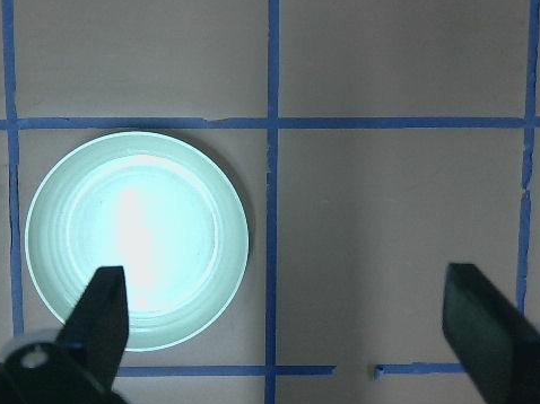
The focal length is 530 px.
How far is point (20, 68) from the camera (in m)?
0.48
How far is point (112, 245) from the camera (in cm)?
48.6
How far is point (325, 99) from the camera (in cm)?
48.6
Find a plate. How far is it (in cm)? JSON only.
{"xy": [138, 201], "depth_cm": 48.3}
